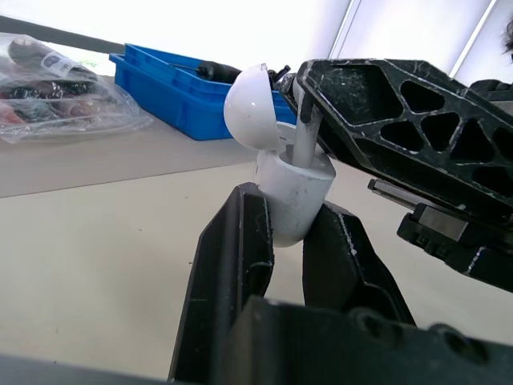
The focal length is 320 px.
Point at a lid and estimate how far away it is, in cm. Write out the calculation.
Pixel: (252, 105)
Opposite edges: (241, 72), (256, 149)
Size in pixels = √((256 - 241)² + (149 - 72)²) = 78 px
Actual size ≈ 1.9 cm
Depth = focal length × actual size / size in pixels = 320 × 1.9 / 78 = 7.8 cm
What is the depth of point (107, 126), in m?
0.363
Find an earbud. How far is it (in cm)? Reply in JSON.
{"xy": [304, 136], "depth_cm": 7.6}
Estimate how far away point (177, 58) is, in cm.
54.0
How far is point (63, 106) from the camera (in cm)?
32.4
